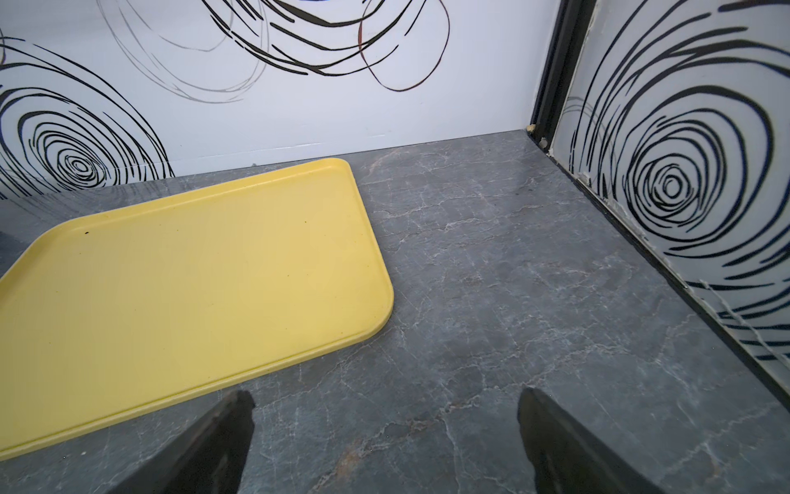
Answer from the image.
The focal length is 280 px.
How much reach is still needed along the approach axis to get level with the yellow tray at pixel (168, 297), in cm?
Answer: around 15.1 cm
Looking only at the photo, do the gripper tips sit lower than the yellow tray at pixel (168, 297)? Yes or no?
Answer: yes
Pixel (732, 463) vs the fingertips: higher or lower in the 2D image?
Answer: lower
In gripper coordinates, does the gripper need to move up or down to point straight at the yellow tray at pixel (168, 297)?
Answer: down
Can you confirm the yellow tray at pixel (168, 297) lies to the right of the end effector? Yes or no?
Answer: no
